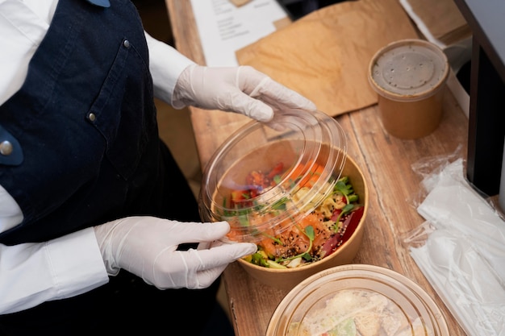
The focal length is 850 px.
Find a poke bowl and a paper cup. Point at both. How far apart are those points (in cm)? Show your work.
Poke bowl: pixel (287, 197), depth: about 89.8 cm
Paper cup: pixel (409, 86), depth: about 98.7 cm
Difference in the image plane: about 19.2 cm
Depth difference = 98.7 - 89.8 = 8.9 cm
Straight-line distance = sqrt(difference in the image plane^2 + depth difference^2) = sqrt(19.2^2 + 8.9^2) = 21.2 cm
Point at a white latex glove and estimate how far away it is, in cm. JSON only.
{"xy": [162, 254], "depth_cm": 90.0}
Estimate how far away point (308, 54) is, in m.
1.147
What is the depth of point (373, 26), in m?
1.146
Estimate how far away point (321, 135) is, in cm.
94.7
